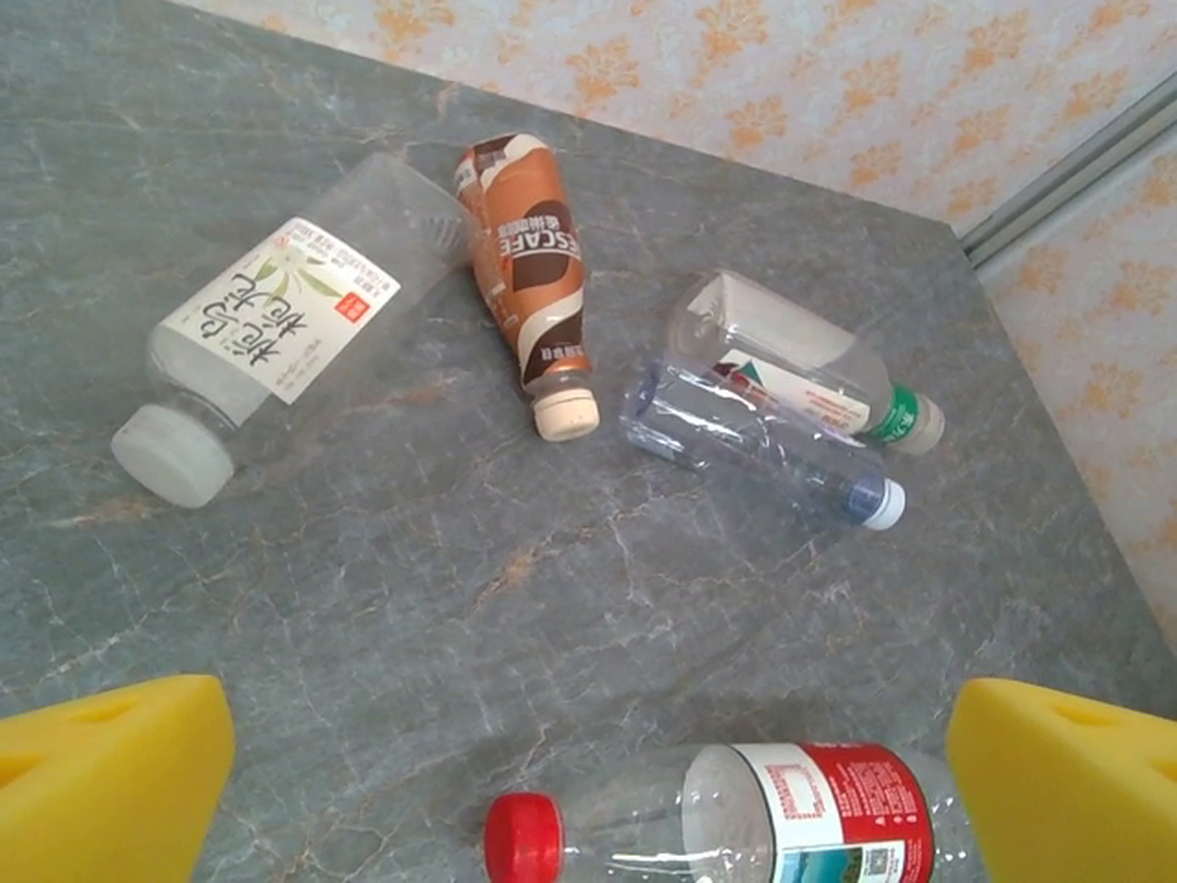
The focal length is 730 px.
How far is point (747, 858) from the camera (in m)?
0.27
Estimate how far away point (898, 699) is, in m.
0.42
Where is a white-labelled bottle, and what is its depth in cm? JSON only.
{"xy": [280, 341], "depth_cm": 28.5}
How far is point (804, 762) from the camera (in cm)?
30.6
